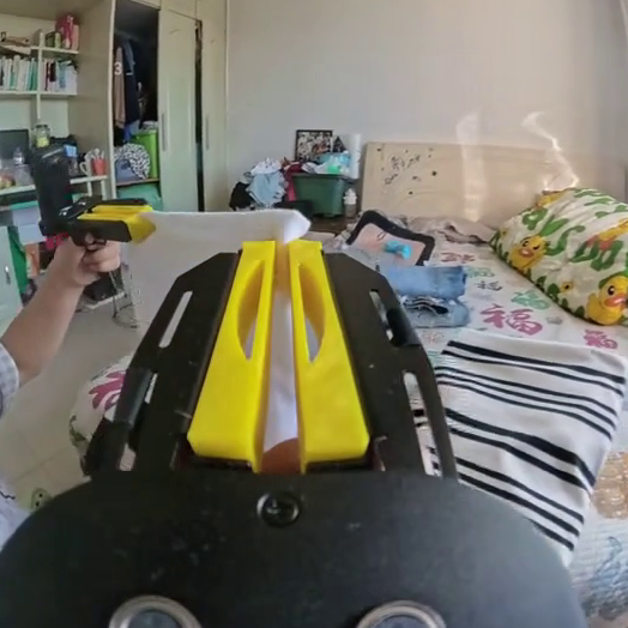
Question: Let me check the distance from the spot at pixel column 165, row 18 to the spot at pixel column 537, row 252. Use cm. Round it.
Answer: 299

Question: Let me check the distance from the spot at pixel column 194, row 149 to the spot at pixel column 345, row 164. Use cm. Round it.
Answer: 133

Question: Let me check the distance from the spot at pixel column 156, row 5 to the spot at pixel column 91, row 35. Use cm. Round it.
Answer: 56

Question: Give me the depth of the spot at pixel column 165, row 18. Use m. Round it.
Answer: 1.77

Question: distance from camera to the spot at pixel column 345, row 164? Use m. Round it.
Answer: 2.29

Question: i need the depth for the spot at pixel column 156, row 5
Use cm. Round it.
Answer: 164

